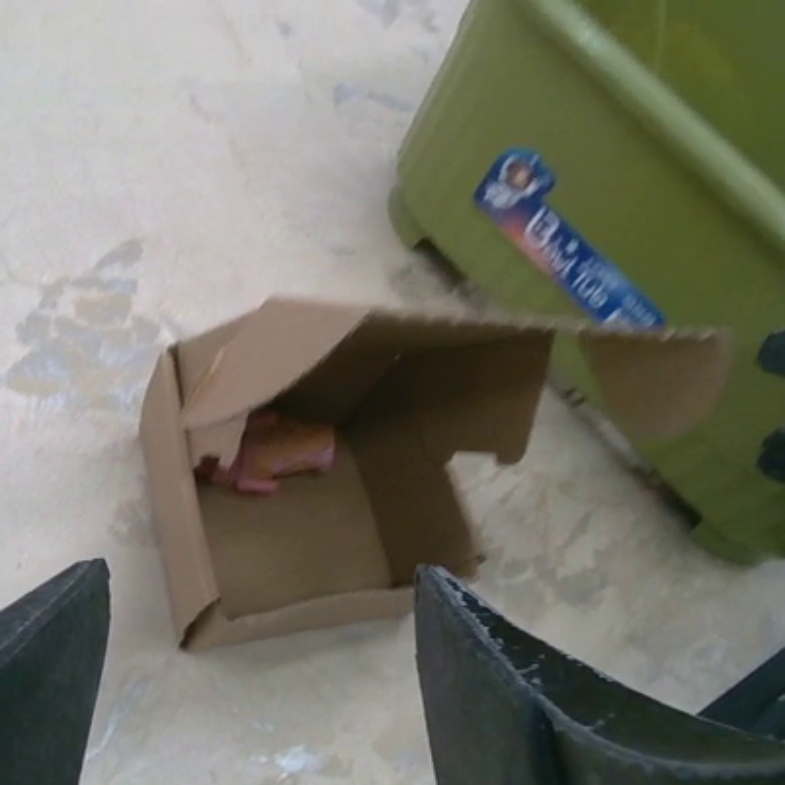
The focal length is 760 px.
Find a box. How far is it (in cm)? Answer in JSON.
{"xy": [416, 391], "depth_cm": 32.6}
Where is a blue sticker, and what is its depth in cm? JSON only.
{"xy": [516, 186], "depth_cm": 39.1}
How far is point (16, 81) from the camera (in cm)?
42.6
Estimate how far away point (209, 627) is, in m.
0.275
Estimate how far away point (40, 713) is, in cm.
10.8
